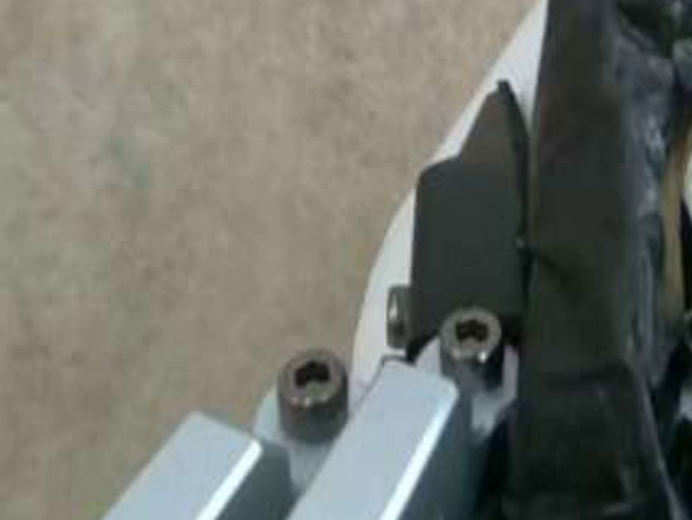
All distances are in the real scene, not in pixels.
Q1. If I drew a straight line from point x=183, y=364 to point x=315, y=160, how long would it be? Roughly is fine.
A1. 14 cm.

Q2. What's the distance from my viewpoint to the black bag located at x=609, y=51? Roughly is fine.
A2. 10 cm.

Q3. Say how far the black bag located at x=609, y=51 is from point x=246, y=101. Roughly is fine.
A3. 49 cm.

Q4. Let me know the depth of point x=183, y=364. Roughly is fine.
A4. 51 cm.

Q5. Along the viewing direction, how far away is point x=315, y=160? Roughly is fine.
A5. 56 cm.

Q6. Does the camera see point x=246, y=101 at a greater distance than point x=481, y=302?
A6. Yes.

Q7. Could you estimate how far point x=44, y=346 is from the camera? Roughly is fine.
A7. 50 cm.

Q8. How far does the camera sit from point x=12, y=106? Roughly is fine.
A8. 54 cm.

